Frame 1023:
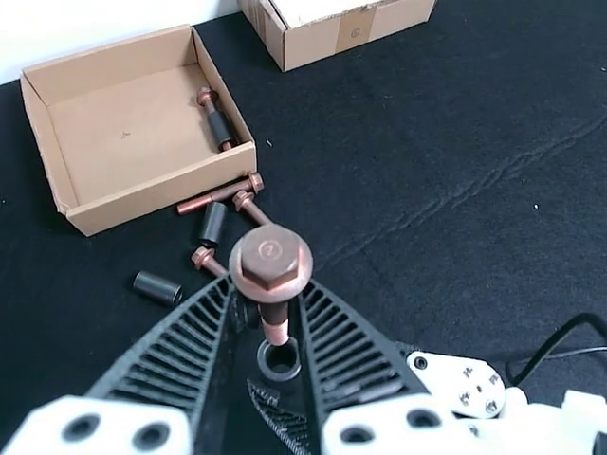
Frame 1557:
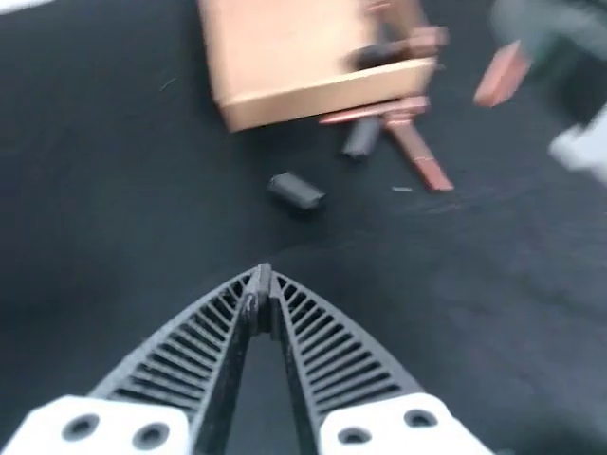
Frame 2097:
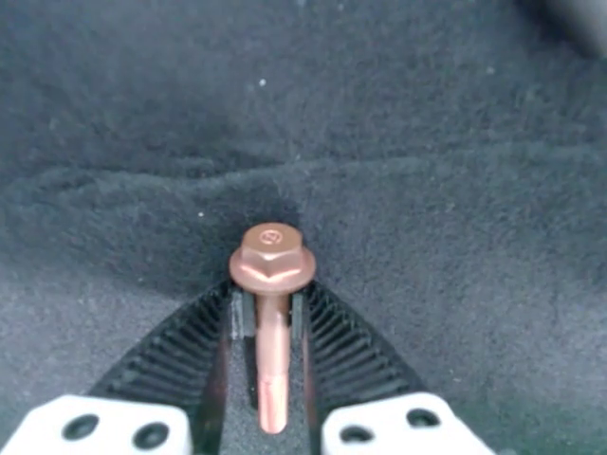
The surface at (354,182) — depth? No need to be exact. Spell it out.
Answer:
Eleven centimetres.
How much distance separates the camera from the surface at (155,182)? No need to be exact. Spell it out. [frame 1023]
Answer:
Thirty-three centimetres.
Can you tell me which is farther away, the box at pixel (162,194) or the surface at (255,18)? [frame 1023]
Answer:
The surface at (255,18).
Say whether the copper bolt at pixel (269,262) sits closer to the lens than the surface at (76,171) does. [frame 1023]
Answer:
Yes.
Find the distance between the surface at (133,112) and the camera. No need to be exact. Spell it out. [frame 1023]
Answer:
Forty centimetres.
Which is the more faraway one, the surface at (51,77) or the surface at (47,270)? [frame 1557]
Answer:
The surface at (51,77).
